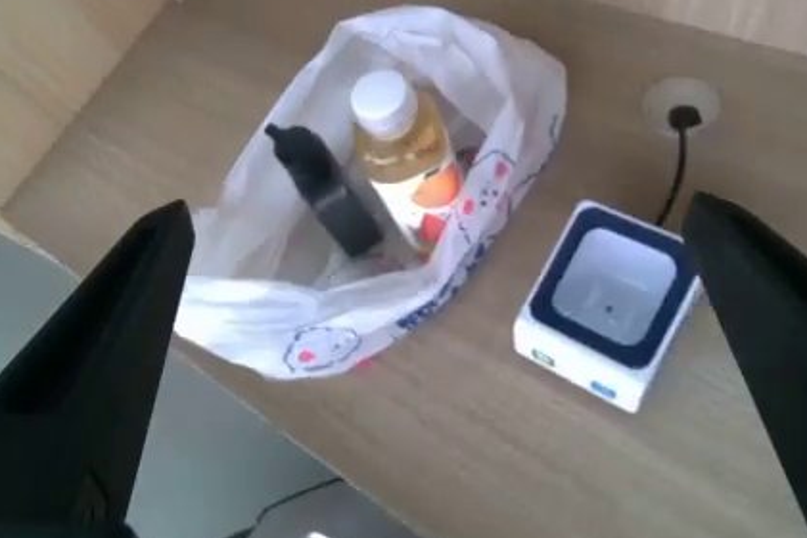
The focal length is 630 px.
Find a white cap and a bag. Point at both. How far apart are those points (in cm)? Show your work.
White cap: pixel (384, 96), depth ≈ 36.9 cm
Bag: pixel (292, 309), depth ≈ 41.5 cm
Offset in the image plane ≈ 14.3 cm
Depth offset = 41.5 - 36.9 = 4.6 cm
Distance = √(offset in the image plane² + depth offset²) = √(14.3² + 4.6²) = 15.0 cm
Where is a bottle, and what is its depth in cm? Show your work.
Pixel: (401, 138)
Edge pixels: (367, 174), (452, 144)
Size in the image = √((452 - 367)² + (174 - 144)²) = 90 px
Actual size ≈ 5.8 cm
Depth = focal length × actual size / size in the image = 630 × 5.8 / 90 = 40.6 cm
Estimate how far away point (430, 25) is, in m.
0.476
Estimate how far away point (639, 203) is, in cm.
48.0
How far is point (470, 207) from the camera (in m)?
0.425
